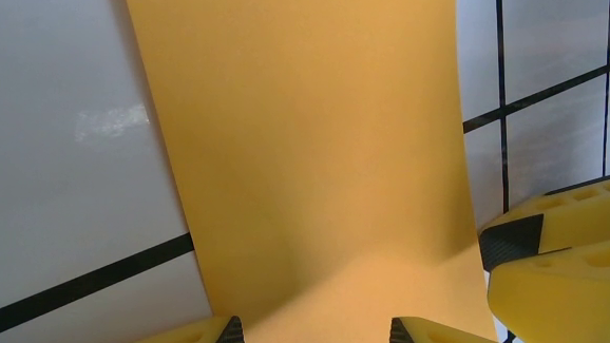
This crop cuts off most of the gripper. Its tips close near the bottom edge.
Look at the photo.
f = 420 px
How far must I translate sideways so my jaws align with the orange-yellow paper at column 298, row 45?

0.4 centimetres left.

